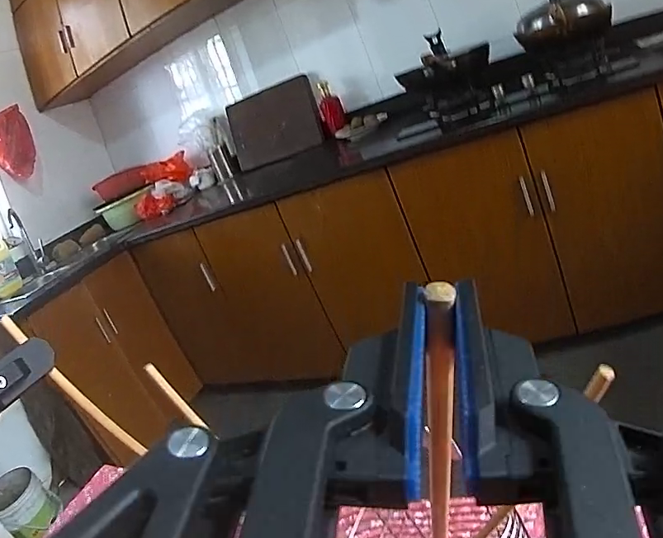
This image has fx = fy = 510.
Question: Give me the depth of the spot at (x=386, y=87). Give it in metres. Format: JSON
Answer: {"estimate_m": 1.803}

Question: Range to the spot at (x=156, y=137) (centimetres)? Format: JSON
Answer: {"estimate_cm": 235.4}

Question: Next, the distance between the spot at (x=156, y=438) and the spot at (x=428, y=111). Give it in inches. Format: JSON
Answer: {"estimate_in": 62.1}

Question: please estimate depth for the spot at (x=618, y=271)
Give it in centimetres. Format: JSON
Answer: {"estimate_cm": 125.1}

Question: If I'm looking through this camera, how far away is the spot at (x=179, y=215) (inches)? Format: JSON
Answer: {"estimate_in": 74.1}

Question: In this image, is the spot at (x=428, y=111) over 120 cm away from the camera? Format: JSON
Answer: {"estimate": true}

